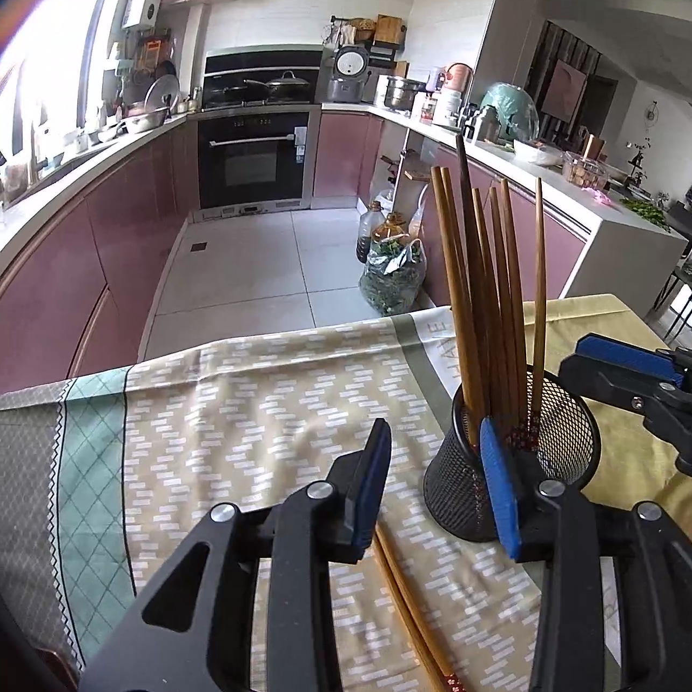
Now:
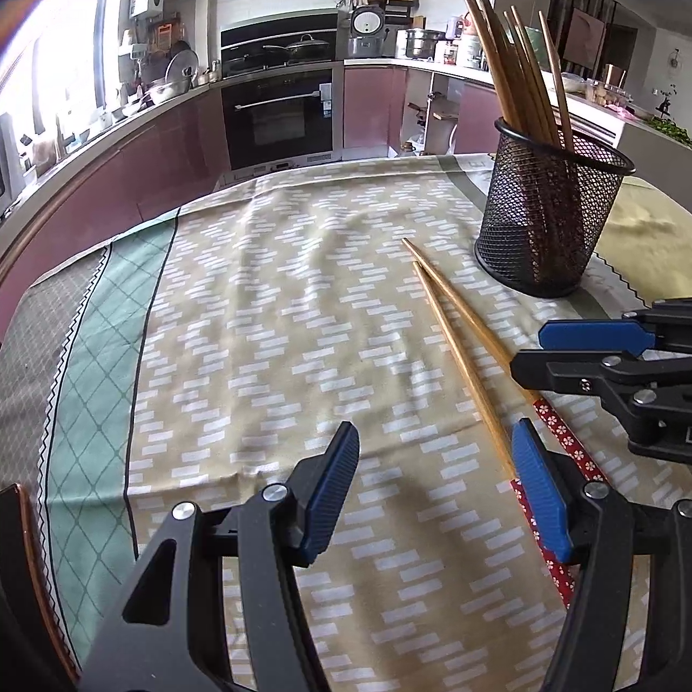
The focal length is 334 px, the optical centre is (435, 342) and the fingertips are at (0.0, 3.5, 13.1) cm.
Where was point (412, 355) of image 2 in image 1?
[365, 617]
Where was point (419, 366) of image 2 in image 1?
[372, 626]
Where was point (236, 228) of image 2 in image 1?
[186, 431]
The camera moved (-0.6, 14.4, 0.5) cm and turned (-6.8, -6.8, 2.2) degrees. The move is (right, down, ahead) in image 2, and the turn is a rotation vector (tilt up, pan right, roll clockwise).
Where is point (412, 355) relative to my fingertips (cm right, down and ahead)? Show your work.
Same point in image 1: (365, 617)
Lens distortion: too large to triangulate
Estimated depth ≈ 16.6 cm
Right of the camera = (x - centre x) · depth / focal length = (412 - 435) · 16.6 / 334 = -1.1 cm
Down from the camera = (y - centre y) · depth / focal length = (355 - 342) · 16.6 / 334 = 0.6 cm
From the fingertips = (right, down, depth) - fingertips = (-1.1, 0.6, 16.6) - (0.0, 3.5, 13.1) = (-1.1, -2.9, 3.5) cm
Between the fingers? no
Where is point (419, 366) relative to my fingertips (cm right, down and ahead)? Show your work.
Same point in image 1: (372, 626)
Lens distortion: too large to triangulate
Estimated depth ≈ 16.2 cm
Right of the camera = (x - centre x) · depth / focal length = (419 - 435) · 16.2 / 334 = -0.8 cm
Down from the camera = (y - centre y) · depth / focal length = (366 - 342) · 16.2 / 334 = 1.2 cm
From the fingertips = (right, down, depth) - fingertips = (-0.8, 1.2, 16.2) - (0.0, 3.5, 13.1) = (-0.8, -2.3, 3.1) cm
Between the fingers? no
